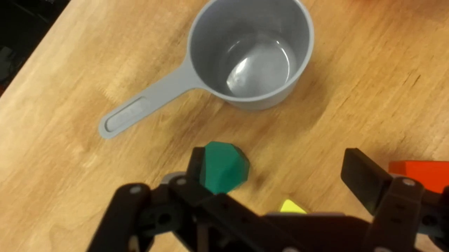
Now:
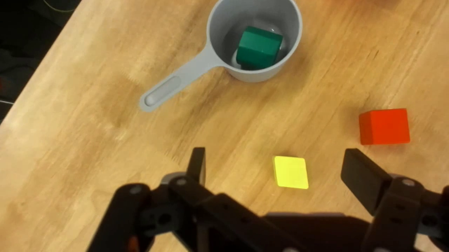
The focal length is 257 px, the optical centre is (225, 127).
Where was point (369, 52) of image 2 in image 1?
[407, 77]
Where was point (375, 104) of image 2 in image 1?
[412, 149]
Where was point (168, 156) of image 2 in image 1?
hidden
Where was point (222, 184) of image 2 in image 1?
hidden
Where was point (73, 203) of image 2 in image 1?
[30, 237]
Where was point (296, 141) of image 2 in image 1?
[299, 190]
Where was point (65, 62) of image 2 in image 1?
[42, 73]
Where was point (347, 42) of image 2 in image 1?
[375, 62]
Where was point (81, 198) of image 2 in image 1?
[39, 232]
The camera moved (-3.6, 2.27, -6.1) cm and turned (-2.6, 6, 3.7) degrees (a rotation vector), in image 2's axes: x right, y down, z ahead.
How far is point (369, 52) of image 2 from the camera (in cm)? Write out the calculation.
Match in image 1: (407, 77)
Lens distortion: small
Without the rotation = (407, 77) rotated by (2.6, -6, -3.7) degrees = (367, 58)
Parallax in y = 58 - 52 = 6 px, too small to triangulate
Depth by eye ~ 27.6 cm
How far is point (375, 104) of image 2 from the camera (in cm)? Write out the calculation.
Match in image 1: (412, 149)
Lens distortion: small
Without the rotation = (412, 149) rotated by (2.6, -6, -3.7) degrees = (374, 126)
Parallax in y = 126 - 104 = 22 px
Pixels from centre = 126 - 127 = -1 px
Depth = (focal length * move down - pixels from centre * move ahead) / parallax = (257 * 2.27 - (-1) * (-6.1)) / 22 = (583.39 - 6.1) / 22 = 577.29 / 22 = 26.2 cm
